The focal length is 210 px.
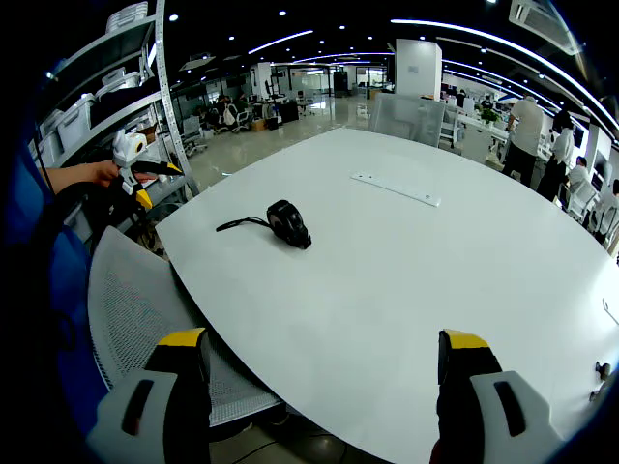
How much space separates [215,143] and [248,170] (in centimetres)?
458.7

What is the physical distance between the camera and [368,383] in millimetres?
232

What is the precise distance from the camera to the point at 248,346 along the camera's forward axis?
0.283 m

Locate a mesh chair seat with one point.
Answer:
(136, 309)

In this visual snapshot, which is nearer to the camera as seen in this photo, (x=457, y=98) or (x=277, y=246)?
(x=277, y=246)

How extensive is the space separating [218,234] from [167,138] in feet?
4.532

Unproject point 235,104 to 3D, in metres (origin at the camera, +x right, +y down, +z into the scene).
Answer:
(-2.209, -3.534, 4.340)

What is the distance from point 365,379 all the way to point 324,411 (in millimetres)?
75

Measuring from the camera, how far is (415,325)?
0.288m

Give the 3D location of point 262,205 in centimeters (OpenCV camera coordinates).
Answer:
(-16.0, -9.1, 57.1)

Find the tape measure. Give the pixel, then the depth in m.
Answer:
(288, 222), 0.407 m

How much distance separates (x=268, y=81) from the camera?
4681mm

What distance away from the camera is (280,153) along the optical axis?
882mm

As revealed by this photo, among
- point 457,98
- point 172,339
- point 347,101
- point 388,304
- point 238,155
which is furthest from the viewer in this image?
point 347,101

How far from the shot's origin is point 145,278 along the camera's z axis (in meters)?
0.296

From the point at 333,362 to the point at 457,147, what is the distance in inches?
126.08

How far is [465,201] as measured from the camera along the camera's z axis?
0.527 m

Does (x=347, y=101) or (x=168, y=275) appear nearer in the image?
(x=168, y=275)

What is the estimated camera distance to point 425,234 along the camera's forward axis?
0.438 metres
